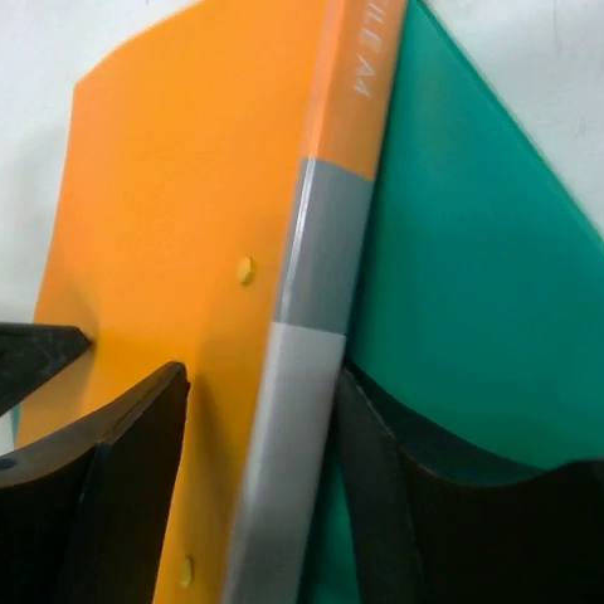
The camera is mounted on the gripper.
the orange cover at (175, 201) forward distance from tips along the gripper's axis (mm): 71
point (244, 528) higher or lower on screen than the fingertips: lower
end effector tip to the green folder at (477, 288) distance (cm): 7
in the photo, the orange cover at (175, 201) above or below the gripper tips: above
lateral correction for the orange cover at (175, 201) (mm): left 34
